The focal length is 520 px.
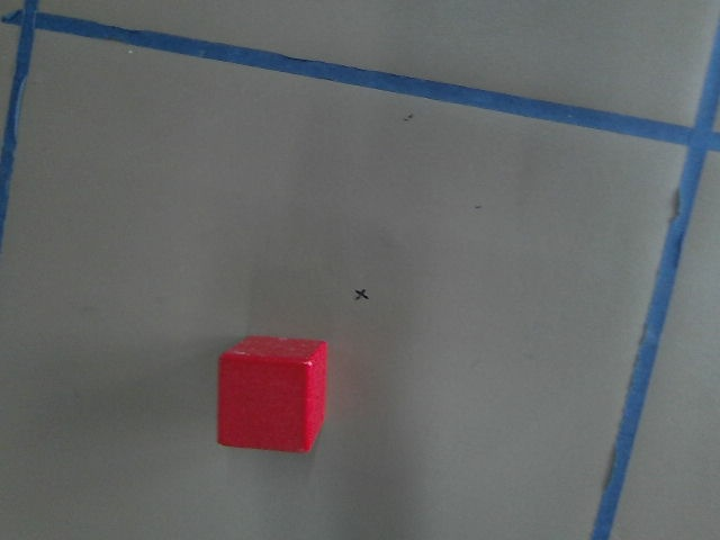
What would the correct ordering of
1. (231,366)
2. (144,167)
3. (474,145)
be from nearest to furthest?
(231,366) < (474,145) < (144,167)

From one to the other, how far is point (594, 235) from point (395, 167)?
12.0cm

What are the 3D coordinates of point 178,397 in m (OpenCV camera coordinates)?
(-0.115, 0.081, 0.326)

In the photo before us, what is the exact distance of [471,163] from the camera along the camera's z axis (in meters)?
0.299

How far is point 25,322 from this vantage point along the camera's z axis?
33.3 centimetres

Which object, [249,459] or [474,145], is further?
[249,459]

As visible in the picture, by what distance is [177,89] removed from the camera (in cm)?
31.3

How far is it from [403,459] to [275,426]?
0.298 ft

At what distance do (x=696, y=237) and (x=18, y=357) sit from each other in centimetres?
41.7

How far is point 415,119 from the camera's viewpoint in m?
0.300

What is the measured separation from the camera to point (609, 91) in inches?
11.36

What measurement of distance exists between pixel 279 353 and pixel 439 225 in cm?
11.6

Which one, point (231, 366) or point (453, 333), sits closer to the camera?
point (231, 366)

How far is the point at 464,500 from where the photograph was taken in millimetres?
312

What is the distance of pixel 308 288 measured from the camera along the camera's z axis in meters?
0.313

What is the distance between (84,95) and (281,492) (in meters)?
0.274

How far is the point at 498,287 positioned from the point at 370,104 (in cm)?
13.0

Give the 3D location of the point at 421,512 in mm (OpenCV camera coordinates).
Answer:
(36, 148, 315)

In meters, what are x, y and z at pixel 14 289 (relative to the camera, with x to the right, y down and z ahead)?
(-0.222, 0.014, 0.332)

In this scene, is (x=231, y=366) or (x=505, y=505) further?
(x=505, y=505)

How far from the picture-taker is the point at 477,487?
1.020 ft

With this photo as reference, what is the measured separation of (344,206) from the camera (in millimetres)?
308

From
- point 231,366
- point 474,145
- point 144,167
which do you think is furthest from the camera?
point 144,167
